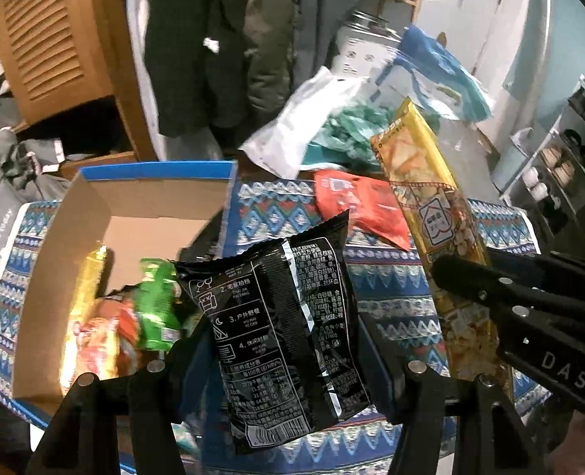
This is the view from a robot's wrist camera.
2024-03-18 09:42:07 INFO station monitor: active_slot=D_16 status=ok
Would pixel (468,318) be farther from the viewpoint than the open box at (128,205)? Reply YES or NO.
NO
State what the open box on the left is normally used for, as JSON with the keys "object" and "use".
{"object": "open box", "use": "storing or carrying items"}
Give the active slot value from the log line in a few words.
D_16
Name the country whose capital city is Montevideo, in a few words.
Uruguay
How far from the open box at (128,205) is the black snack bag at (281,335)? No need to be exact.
0.33 metres
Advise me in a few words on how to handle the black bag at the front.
Grip it gently, without crushing it.
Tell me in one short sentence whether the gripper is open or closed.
The gripper is open.
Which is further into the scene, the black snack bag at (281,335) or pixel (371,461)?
pixel (371,461)
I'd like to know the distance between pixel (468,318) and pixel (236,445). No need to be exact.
0.13 metres
